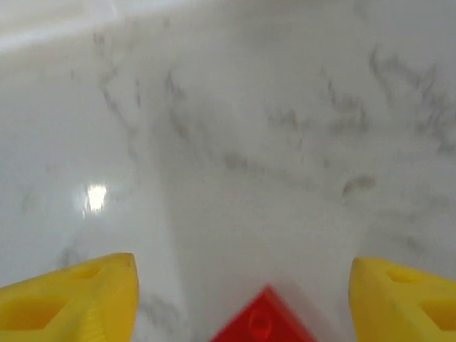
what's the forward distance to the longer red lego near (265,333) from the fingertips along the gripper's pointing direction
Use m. 0.04 m
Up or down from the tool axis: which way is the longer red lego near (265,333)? down
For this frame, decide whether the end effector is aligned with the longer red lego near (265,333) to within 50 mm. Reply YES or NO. NO
